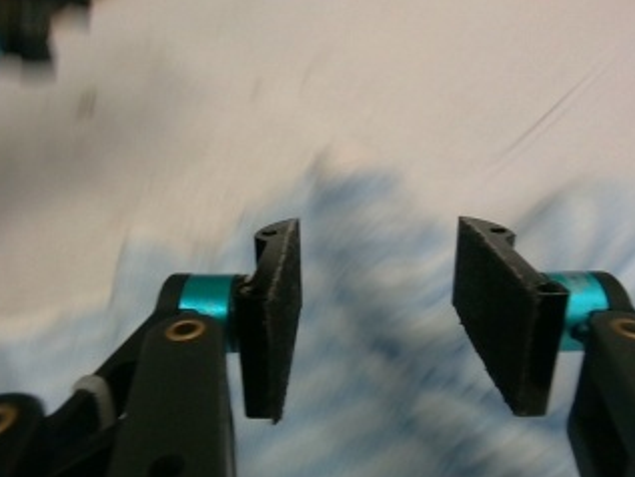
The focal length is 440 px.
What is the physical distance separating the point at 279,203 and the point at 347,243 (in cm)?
4.6

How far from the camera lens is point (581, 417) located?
70mm

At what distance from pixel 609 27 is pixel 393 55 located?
0.367 feet

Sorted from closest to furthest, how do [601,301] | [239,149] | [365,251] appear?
[601,301], [365,251], [239,149]

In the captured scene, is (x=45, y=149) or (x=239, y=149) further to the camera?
(x=45, y=149)

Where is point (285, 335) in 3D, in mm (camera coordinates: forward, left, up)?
(88, 6, -20)

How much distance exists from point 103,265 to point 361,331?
0.149 meters

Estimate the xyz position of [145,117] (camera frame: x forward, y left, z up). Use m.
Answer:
(0.309, 0.121, 0.085)

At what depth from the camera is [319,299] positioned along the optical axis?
0.600 ft

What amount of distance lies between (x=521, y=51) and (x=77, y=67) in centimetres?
36.4

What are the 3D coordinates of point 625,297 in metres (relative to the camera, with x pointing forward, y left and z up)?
(0.075, -0.055, -0.011)

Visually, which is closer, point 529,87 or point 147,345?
point 147,345

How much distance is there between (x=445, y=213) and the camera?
18.6 centimetres

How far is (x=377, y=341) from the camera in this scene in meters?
0.165

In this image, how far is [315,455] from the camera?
150 millimetres

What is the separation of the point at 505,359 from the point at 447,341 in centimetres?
7.7

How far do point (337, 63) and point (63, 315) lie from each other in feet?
0.688

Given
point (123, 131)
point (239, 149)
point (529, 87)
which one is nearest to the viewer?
point (529, 87)

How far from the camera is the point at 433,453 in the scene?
5.47 inches

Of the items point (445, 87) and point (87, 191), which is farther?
point (87, 191)

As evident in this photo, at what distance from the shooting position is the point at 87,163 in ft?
0.982

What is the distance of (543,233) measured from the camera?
167mm

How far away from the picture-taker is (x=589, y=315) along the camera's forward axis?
0.233 ft
